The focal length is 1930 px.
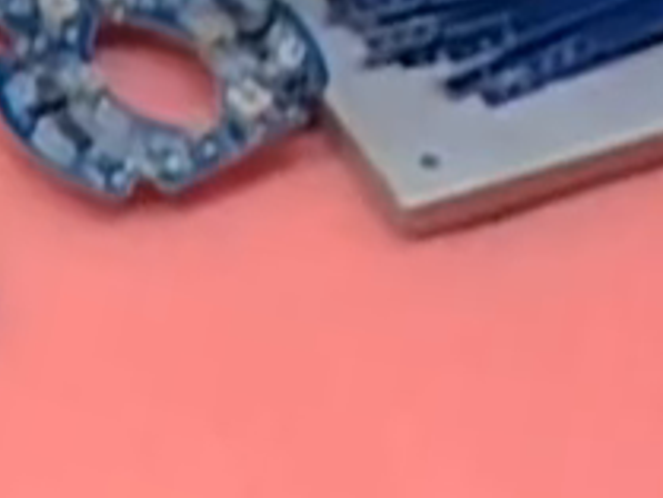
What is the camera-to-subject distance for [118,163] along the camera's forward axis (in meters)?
0.398

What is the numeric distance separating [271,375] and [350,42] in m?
0.087

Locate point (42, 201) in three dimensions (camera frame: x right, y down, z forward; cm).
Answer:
(-5.9, -1.0, 39.7)

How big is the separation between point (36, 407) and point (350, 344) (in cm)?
6.1

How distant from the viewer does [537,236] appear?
0.389 metres

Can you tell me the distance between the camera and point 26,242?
1.267ft

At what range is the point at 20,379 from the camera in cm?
35.5

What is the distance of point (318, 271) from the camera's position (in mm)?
378

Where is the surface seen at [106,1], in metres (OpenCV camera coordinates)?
(-0.050, -0.056, 0.435)

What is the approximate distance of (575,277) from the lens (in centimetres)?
38.3

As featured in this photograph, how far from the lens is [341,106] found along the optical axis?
40.7cm

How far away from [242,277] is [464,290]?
0.141 ft

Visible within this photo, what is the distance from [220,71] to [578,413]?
4.42 inches

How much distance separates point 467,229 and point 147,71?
8.7cm

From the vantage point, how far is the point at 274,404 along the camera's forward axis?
355mm

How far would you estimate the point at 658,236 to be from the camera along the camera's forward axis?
1.295 ft

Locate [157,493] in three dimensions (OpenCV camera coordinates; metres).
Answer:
(-0.031, 0.043, 0.341)

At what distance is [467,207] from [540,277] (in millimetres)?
20
